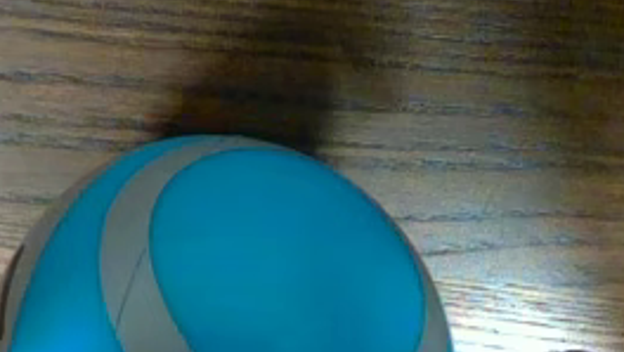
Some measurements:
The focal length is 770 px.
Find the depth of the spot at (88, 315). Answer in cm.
The depth is 7.9 centimeters.
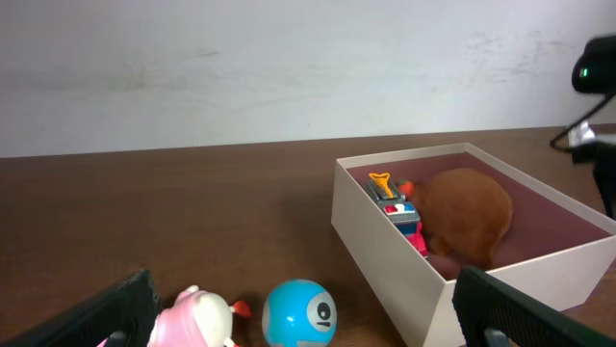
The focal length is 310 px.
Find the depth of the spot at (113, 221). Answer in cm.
The depth is 39.5 centimeters.
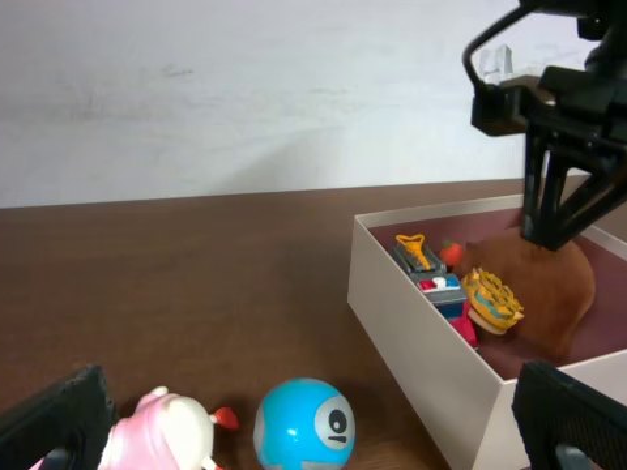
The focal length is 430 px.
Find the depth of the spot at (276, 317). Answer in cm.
The depth is 38.2 centimeters.
